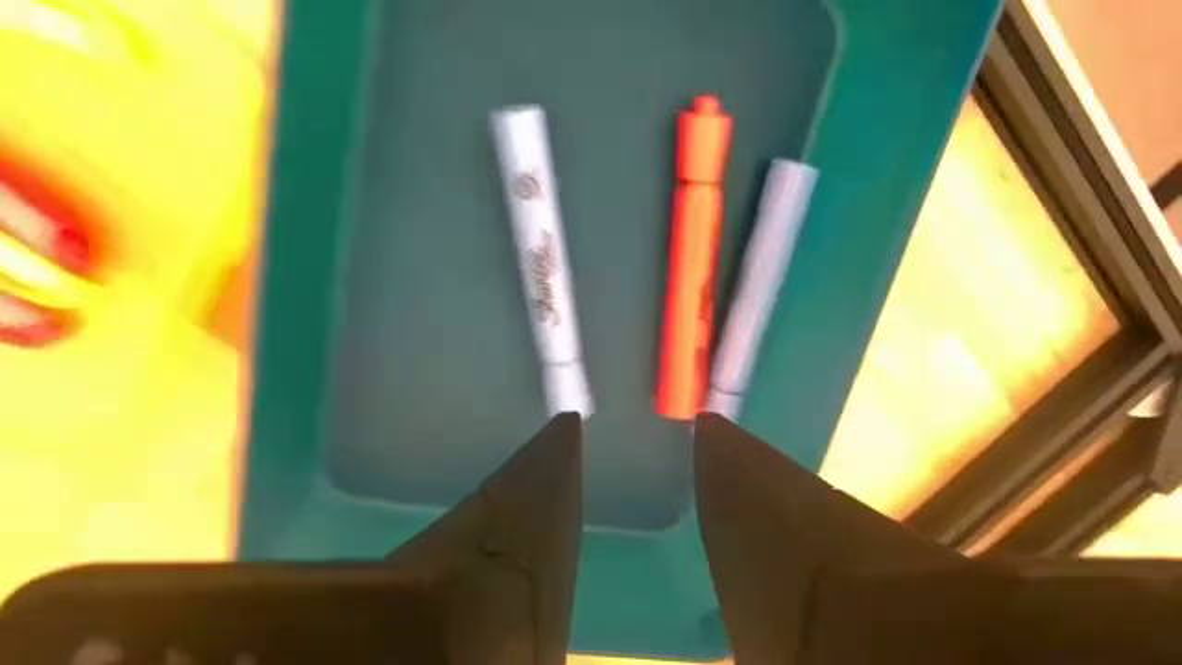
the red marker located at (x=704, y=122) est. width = 2 centimetres
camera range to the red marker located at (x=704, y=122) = 21 centimetres
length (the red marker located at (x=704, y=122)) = 12 centimetres
